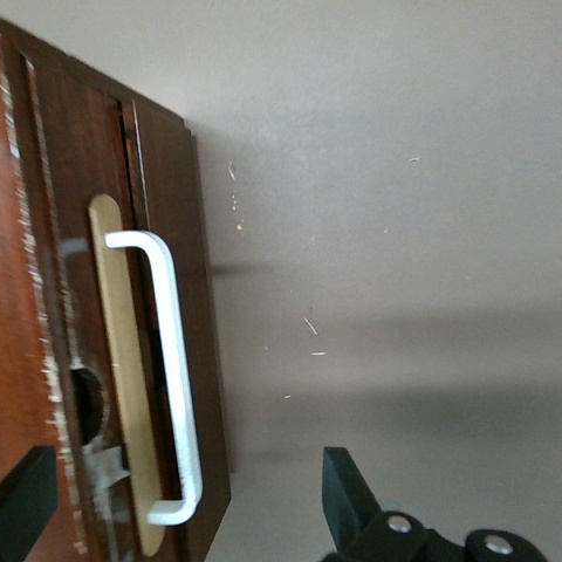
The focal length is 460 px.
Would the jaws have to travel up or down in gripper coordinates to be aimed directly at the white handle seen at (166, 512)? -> down
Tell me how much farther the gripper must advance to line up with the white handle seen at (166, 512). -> 69 mm
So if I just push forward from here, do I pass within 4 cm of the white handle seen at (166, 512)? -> nope
